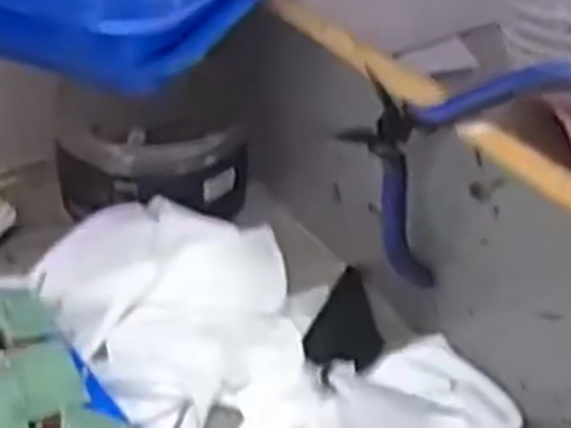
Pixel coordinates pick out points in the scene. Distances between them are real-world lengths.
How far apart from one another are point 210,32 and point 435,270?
157 mm

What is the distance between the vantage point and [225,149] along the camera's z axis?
0.558m

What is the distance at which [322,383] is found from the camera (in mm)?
458

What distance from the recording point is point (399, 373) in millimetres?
464

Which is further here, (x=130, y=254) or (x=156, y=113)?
(x=156, y=113)

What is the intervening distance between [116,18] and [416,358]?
0.215m

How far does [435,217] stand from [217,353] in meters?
0.121

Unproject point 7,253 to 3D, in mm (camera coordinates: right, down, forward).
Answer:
(-160, 22, 534)

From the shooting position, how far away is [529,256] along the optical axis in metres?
0.422

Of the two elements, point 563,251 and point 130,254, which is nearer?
point 563,251

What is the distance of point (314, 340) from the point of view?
0.472 meters

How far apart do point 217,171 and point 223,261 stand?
0.215 feet

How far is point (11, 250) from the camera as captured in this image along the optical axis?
1.757 ft

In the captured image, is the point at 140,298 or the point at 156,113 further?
the point at 156,113

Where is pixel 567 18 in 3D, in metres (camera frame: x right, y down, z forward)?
(0.148, -0.105, 0.547)

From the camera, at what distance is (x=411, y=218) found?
1.543 feet

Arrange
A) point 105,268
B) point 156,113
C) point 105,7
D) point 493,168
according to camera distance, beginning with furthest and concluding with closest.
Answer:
point 156,113, point 105,268, point 493,168, point 105,7

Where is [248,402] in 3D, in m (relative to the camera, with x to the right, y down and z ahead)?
(-0.018, 0.090, 0.461)

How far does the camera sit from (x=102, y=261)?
48.8 centimetres

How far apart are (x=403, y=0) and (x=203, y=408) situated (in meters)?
0.373

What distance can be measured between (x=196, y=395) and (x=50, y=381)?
7.5 centimetres

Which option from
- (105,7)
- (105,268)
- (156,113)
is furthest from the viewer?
(156,113)

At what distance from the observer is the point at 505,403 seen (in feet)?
1.507
